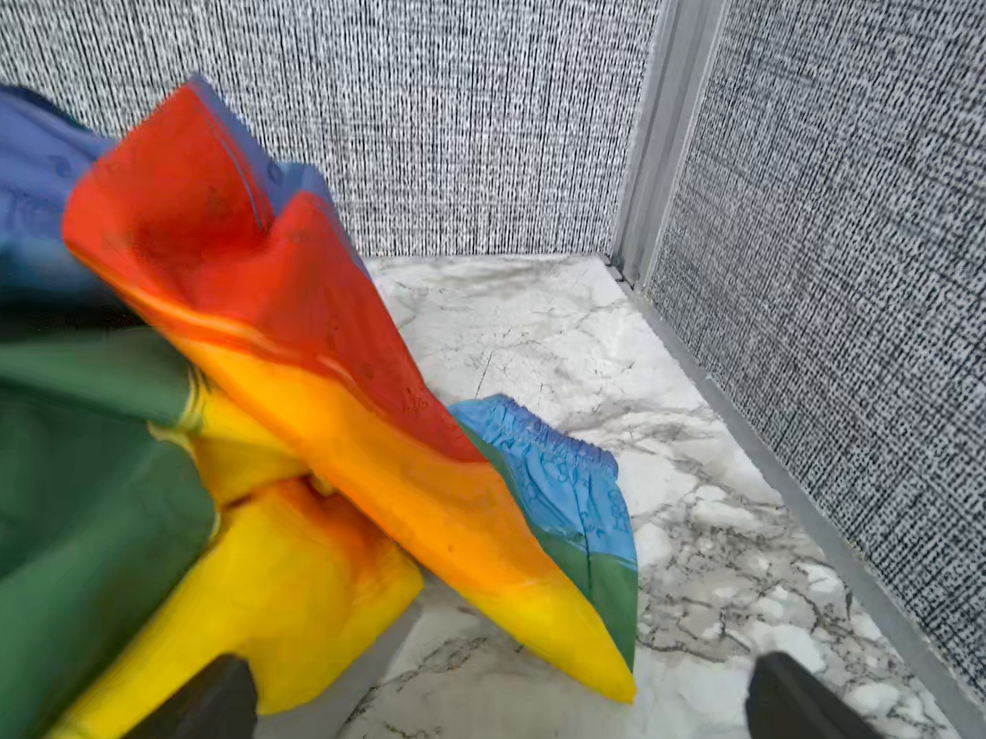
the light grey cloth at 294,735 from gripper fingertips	4.5 in
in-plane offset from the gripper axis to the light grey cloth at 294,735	left 2.6 in and down 3.3 in
